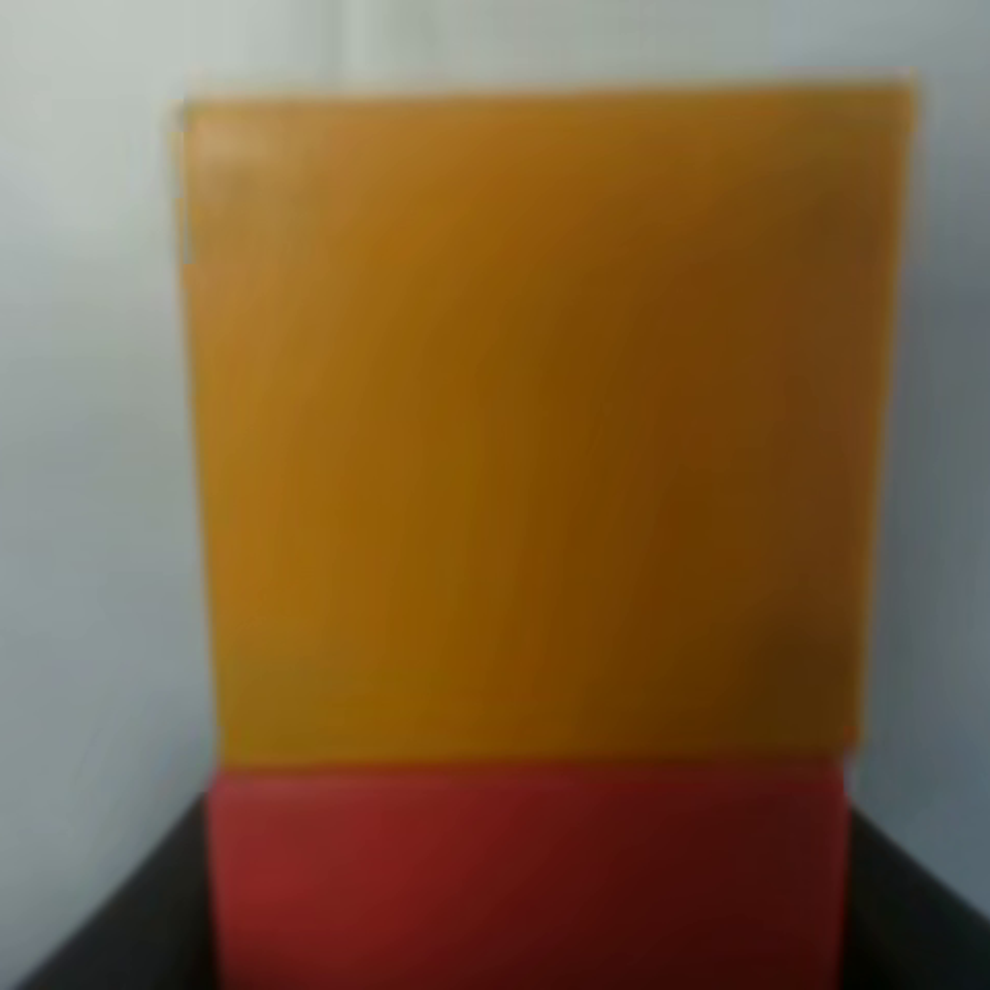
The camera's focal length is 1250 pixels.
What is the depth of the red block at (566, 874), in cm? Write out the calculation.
Physical size ~ 4.7 cm
Edges: (211, 874), (844, 874)
Size in the image = 844 - 211 = 633 px
Depth = focal length * physical size / size in the image = 1250 * 4.7 / 633 = 9.3 cm
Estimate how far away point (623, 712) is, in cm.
9.2
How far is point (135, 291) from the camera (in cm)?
11.1
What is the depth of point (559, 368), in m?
0.087
